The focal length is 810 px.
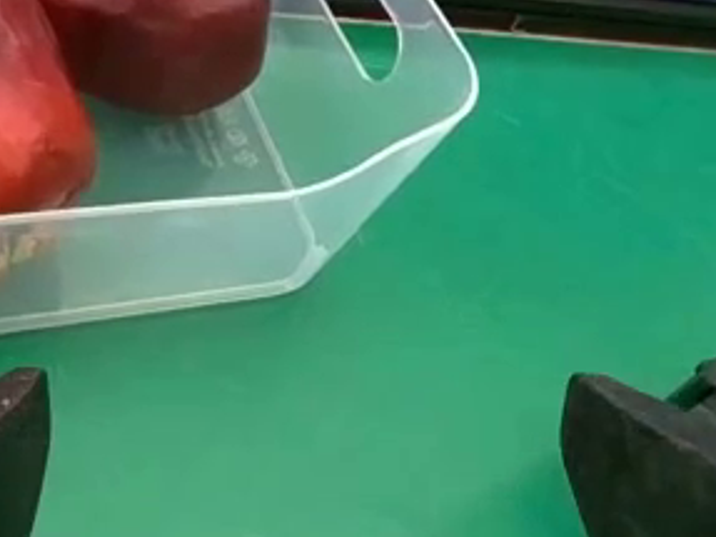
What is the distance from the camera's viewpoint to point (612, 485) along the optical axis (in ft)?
0.319

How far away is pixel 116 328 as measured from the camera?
0.219 metres

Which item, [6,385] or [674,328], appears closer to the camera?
[6,385]

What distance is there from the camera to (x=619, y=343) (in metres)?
0.302

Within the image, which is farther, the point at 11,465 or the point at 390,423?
the point at 390,423

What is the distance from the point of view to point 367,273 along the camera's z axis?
0.271 meters

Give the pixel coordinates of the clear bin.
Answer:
[372, 163]

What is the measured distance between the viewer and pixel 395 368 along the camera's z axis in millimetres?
253

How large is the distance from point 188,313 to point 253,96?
0.320 ft

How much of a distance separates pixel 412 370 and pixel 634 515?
16.3 centimetres

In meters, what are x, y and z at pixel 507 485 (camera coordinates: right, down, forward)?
(0.042, 0.063, 0.247)

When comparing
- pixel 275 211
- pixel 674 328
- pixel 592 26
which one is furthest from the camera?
pixel 592 26

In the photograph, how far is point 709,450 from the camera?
0.085 metres

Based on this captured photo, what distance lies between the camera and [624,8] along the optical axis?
422 millimetres

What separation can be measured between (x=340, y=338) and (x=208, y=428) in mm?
54

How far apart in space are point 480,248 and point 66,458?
0.546 feet

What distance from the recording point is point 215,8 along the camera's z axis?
9.01 inches

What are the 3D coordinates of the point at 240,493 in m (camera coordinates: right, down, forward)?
(-0.031, 0.059, 0.208)
